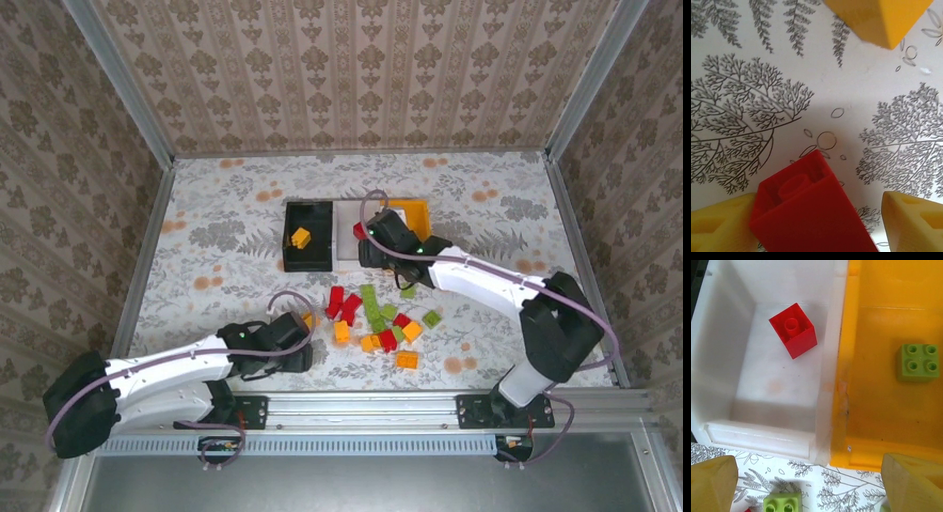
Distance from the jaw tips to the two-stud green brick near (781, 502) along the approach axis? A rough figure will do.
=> 5 centimetres
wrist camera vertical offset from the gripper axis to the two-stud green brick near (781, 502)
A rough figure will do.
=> 10 centimetres down
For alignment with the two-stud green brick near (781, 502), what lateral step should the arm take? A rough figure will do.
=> 2 centimetres left
